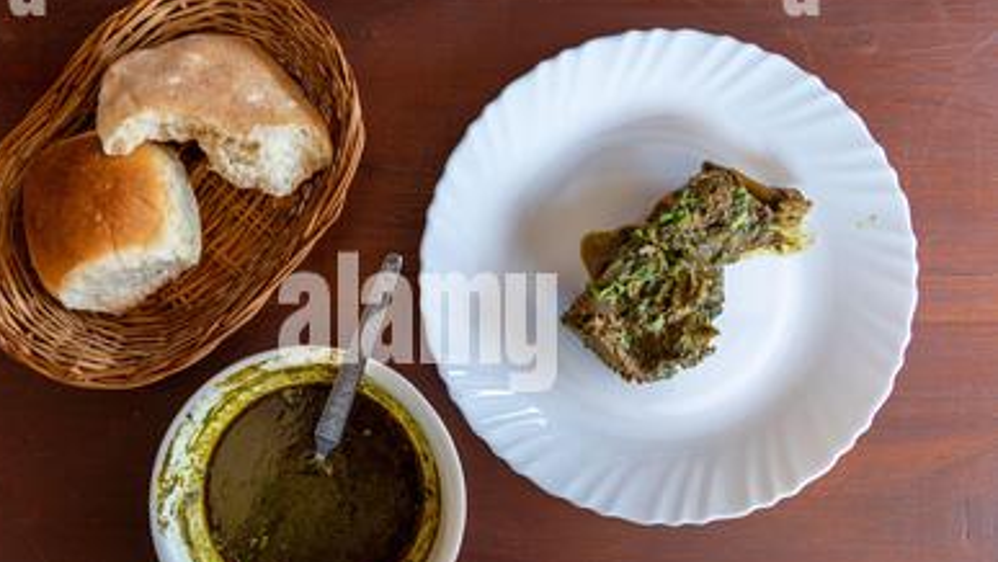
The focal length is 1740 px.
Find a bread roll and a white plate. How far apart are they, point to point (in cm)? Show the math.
Bread roll: at (215, 109), depth ~ 87.5 cm
White plate: at (769, 315), depth ~ 91.2 cm
Gap across the image ~ 30.4 cm
Depth gap = 91.2 - 87.5 = 3.7 cm
Distance = sqrt(gap across the image**2 + depth gap**2) = sqrt(30.4**2 + 3.7**2) = 30.6 cm
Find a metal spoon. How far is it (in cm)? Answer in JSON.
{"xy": [357, 359], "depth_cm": 86.1}
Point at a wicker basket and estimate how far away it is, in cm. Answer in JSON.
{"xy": [225, 210], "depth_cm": 91.7}
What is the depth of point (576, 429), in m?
0.905
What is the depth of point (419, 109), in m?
0.922
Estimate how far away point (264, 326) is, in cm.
91.3
